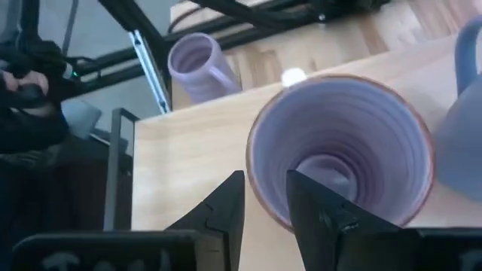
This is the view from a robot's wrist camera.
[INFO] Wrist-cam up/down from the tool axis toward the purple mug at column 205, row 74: Up
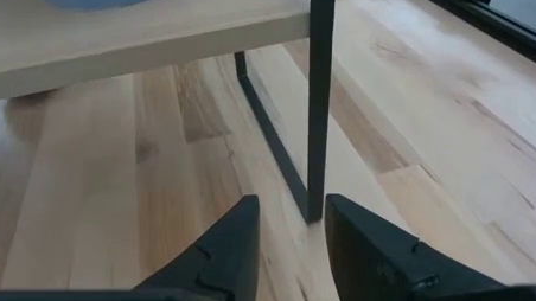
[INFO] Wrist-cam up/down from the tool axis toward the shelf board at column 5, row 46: Up
